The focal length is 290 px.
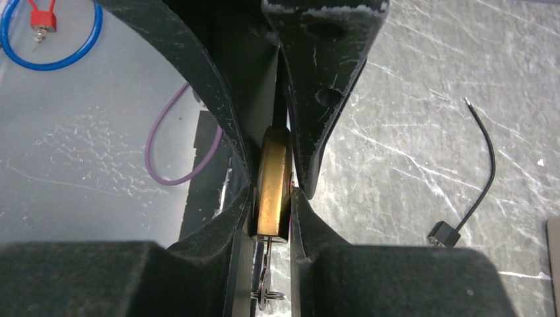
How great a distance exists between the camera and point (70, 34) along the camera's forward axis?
1.674 feet

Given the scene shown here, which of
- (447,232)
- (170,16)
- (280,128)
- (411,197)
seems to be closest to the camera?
(170,16)

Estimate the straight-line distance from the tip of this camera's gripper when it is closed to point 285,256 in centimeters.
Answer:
30.4

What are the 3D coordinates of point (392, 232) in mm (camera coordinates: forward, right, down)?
(435, 164, 115)

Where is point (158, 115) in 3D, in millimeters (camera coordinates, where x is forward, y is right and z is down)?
(475, -211, -69)

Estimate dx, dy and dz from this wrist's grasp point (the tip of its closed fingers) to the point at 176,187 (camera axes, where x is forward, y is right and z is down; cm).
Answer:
(29.5, -16.3, 2.8)

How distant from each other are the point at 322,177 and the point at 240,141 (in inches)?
13.65

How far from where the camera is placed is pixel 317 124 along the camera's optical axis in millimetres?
99

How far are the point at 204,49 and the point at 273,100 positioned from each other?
0.191ft

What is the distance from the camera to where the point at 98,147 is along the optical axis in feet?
1.509

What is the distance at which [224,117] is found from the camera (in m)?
0.110

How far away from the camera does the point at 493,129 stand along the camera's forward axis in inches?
18.90

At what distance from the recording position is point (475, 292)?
0.030 m

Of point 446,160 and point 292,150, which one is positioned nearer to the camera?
point 292,150

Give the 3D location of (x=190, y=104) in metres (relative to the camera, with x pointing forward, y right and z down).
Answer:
(0.480, -0.159, -0.088)

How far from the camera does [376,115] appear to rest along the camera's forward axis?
0.484 metres

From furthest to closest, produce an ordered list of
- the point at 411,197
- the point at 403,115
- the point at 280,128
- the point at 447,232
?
the point at 403,115, the point at 411,197, the point at 447,232, the point at 280,128

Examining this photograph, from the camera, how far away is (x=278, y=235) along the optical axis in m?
0.104

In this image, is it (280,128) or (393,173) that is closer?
(280,128)

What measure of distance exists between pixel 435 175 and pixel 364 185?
11.7cm

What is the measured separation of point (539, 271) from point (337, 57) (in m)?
0.547

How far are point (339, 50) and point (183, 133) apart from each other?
0.442 meters

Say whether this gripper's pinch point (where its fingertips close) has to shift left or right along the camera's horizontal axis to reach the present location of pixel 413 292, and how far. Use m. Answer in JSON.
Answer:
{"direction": "right", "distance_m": 0.019}

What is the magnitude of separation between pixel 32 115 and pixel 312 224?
0.583 m

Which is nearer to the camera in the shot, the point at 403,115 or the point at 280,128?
the point at 280,128

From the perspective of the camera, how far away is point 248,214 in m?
0.105

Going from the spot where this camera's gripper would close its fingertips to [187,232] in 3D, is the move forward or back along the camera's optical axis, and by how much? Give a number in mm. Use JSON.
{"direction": "forward", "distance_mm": 278}
